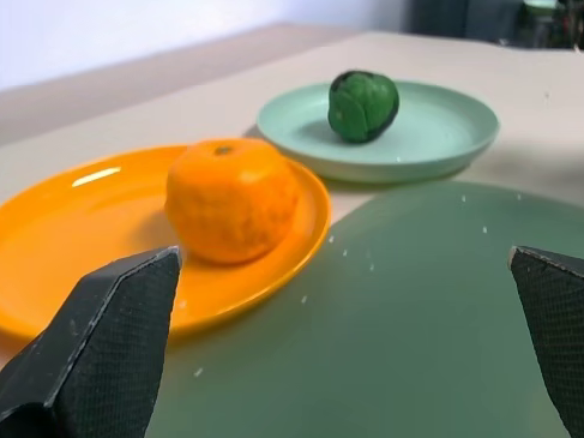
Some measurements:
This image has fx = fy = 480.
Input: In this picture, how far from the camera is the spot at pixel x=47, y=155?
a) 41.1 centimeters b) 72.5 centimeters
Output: a) 41.1 centimeters
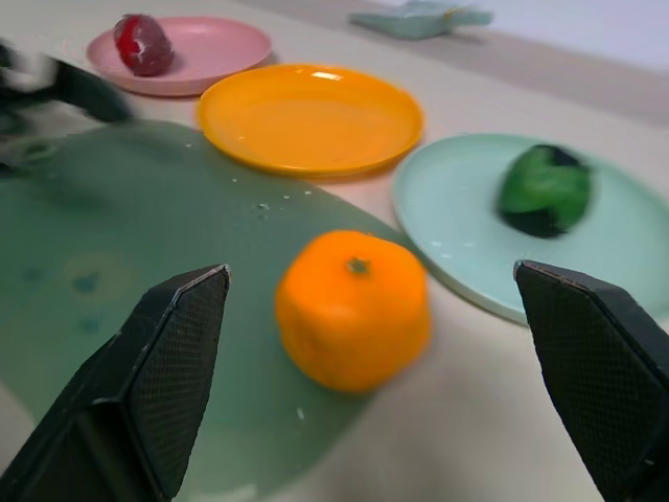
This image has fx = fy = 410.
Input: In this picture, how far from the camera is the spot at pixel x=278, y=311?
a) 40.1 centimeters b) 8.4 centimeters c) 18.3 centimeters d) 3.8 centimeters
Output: c) 18.3 centimeters
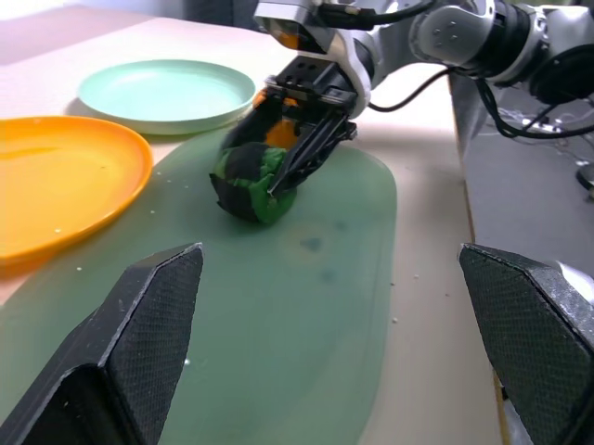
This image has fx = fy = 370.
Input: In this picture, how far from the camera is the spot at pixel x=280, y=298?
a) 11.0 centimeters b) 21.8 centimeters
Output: b) 21.8 centimeters
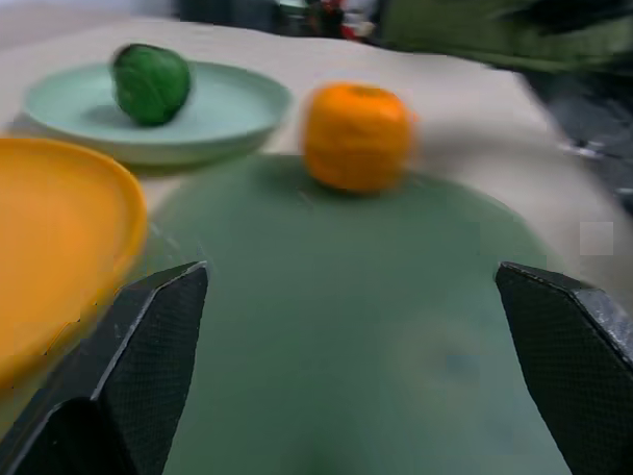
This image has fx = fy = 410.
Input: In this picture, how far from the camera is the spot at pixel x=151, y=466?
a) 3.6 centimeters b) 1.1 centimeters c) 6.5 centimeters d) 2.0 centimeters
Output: c) 6.5 centimeters
